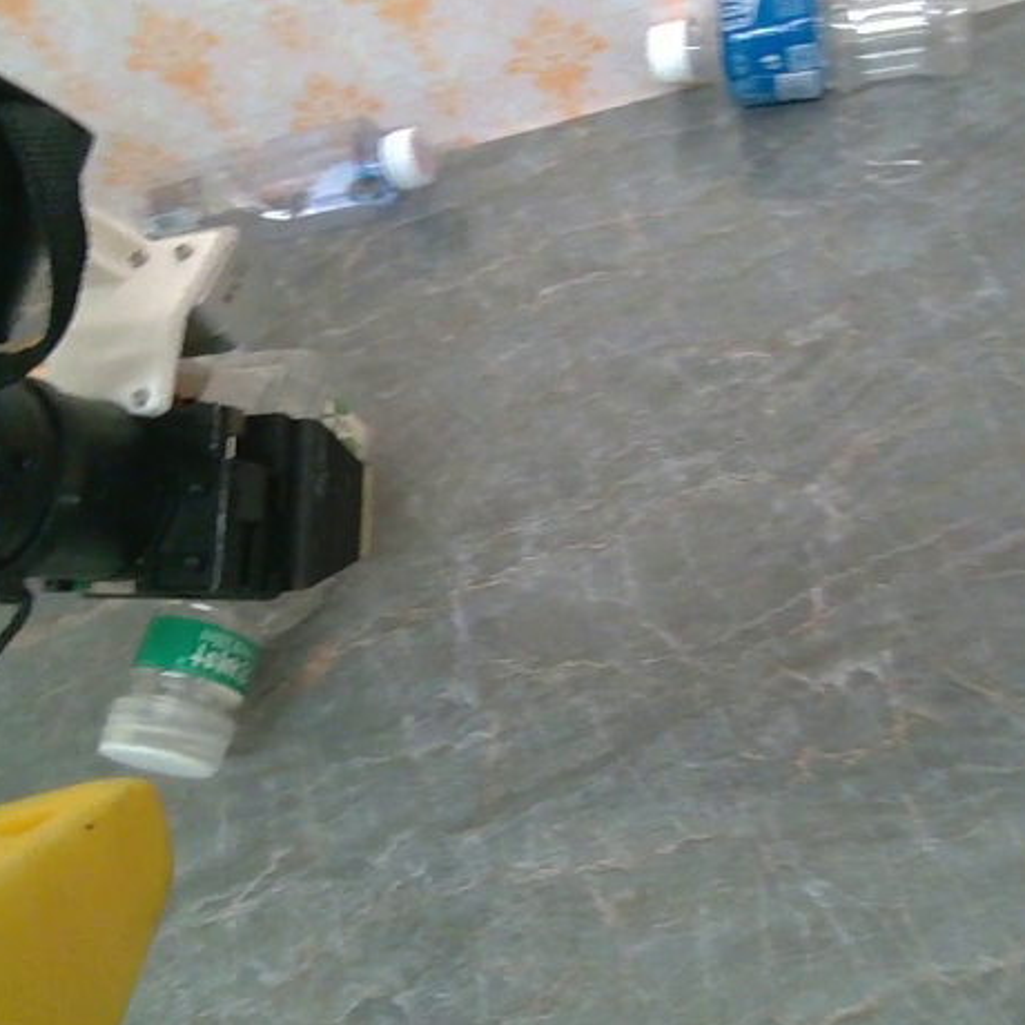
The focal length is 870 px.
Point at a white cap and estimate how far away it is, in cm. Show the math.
Position in the image: (406, 163)
Endpoints: (397, 130), (416, 187)
Apparent size = √((416 − 397)² + (187 − 130)²) = 60 px
Real size ≈ 3.2 cm
Depth = focal length × real size / apparent size = 870 × 3.2 / 60 = 46.4 cm
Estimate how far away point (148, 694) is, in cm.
29.6
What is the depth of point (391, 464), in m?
0.400
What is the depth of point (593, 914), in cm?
26.6
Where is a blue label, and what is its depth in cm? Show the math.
Position in the image: (767, 7)
Endpoints: (722, 39), (822, 29)
Apparent size = √((822 − 722)² + (39 − 29)²) = 100 px
Real size ≈ 4.8 cm
Depth = focal length × real size / apparent size = 870 × 4.8 / 100 = 41.8 cm
